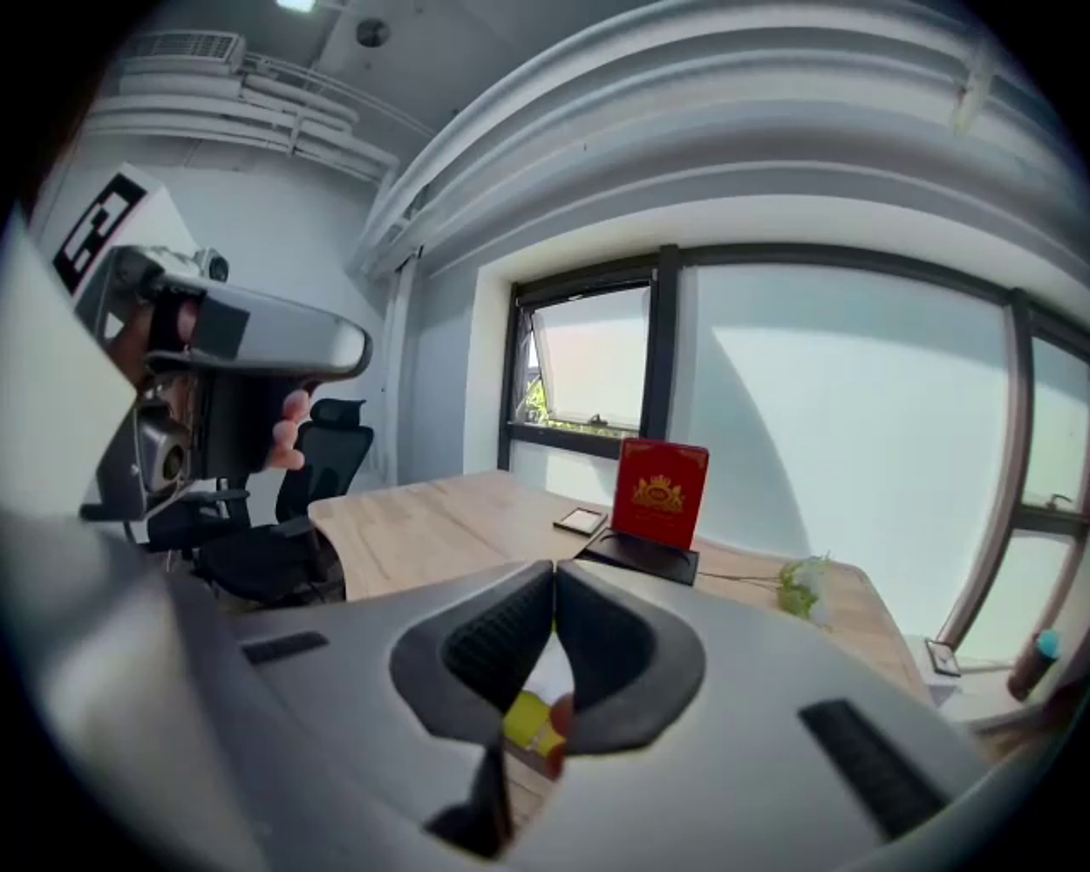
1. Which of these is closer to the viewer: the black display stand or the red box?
Looking at the black display stand and the red box, the camera sits closer to the black display stand.
